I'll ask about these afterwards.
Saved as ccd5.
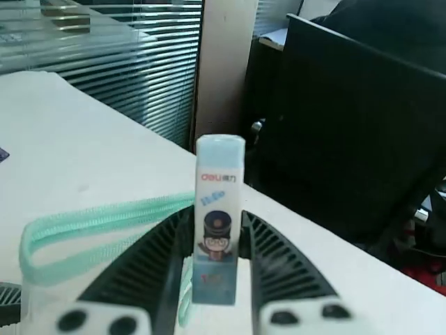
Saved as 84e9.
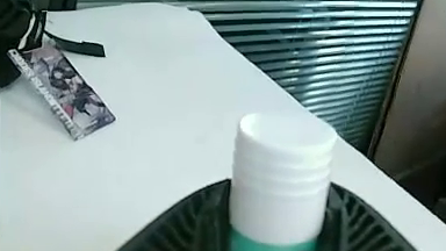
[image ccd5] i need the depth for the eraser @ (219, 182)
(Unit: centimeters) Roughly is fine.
12

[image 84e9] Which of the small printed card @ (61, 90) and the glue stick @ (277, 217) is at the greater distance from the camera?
small printed card

